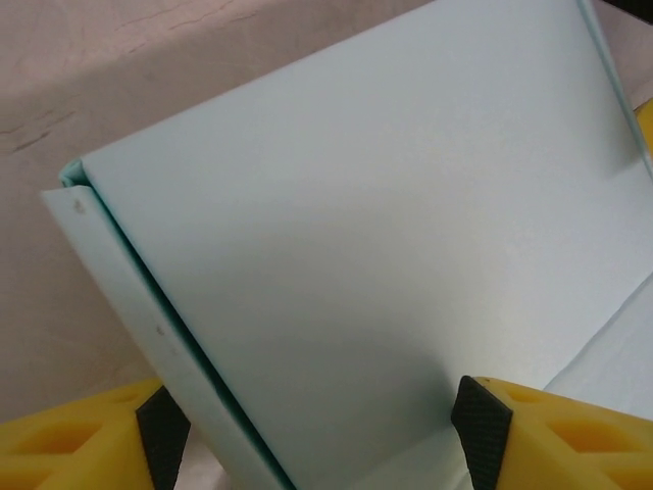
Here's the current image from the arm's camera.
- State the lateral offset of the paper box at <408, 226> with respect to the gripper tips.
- right: 2.1 cm
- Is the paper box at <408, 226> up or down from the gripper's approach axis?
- up
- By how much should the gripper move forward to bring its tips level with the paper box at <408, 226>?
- around 2.2 cm
